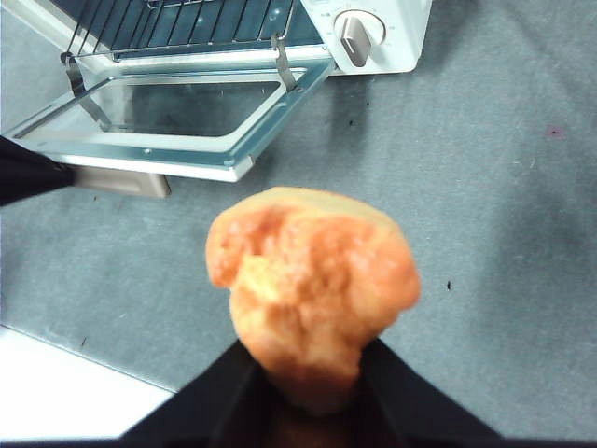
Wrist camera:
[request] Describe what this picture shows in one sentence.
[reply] A blurry, lumpy orange object is held in front of the camera above a grey surface, with a small white and teal oven standing open at the top left.
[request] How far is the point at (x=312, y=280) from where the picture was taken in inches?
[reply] 3.3in
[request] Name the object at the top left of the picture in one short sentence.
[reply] It is a toaster oven with its door open.
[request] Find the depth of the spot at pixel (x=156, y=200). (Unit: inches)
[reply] 17.3in
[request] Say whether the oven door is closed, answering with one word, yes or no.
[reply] No
